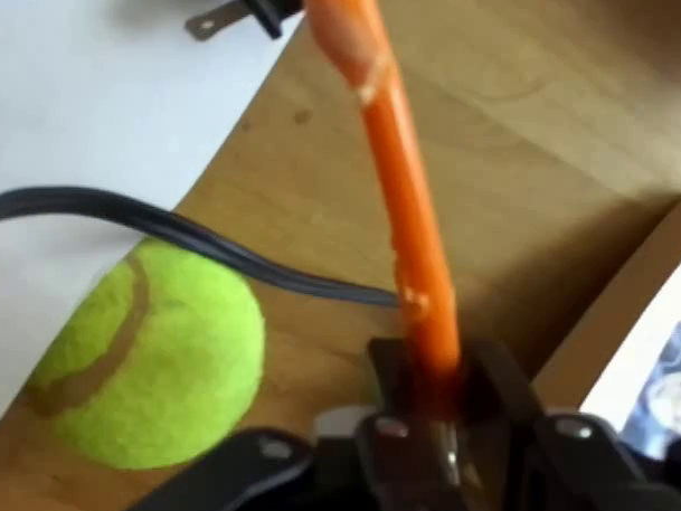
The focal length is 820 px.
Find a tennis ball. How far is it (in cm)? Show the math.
Position in the image: (145, 378)
Opposite edges: (88, 456), (229, 269)
Size in pixels = √((229 - 88)² + (456 - 269)²) = 234 px
Real size ≈ 5.6 cm
Depth = focal length · real size / size in pixels = 820 · 5.6 / 234 = 19.6 cm
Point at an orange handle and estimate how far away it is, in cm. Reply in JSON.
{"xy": [334, 3], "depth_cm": 12.8}
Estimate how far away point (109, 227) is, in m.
0.19
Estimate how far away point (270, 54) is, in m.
0.21
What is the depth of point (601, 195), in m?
0.24
